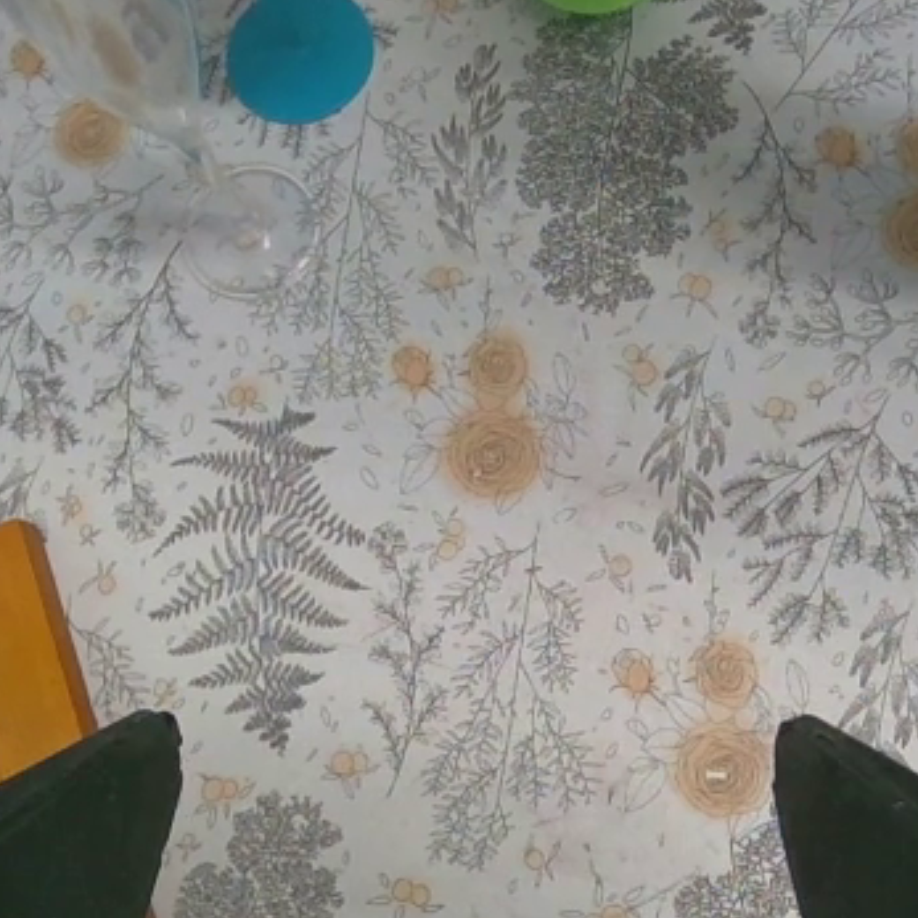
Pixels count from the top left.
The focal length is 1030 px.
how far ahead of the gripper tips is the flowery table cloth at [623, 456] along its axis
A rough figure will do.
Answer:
27 cm along the approach axis.
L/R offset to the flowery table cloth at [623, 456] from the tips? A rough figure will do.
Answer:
Just about 6 cm right.
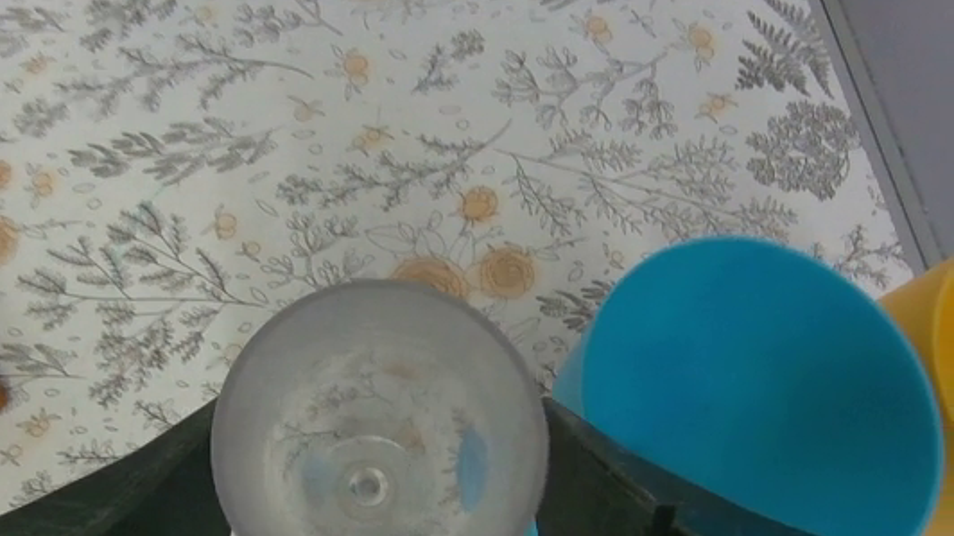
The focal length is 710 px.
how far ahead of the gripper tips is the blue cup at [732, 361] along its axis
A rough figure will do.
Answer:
4 cm along the approach axis.
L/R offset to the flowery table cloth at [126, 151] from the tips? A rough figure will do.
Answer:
Just about 14 cm left.
